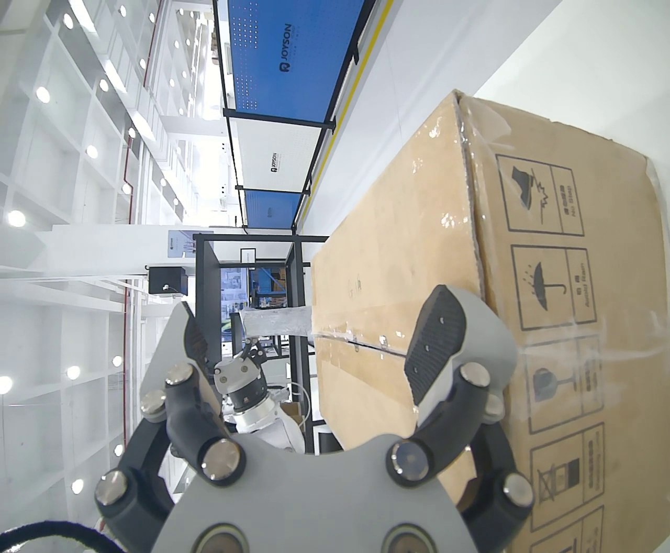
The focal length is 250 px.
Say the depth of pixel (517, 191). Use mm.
100 mm.

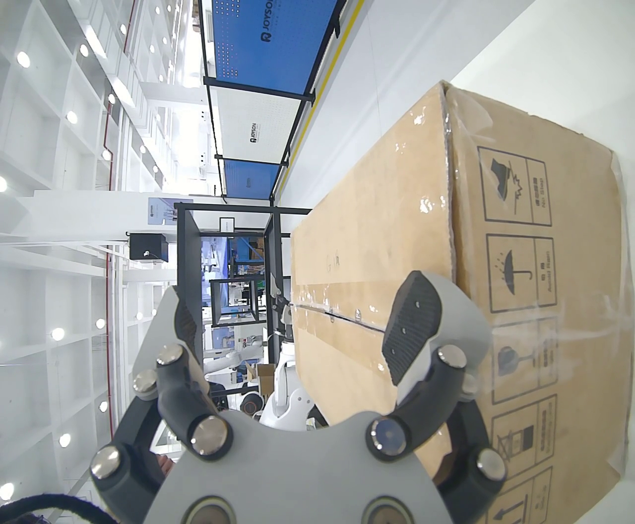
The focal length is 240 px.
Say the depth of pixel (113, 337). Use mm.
4225 mm.

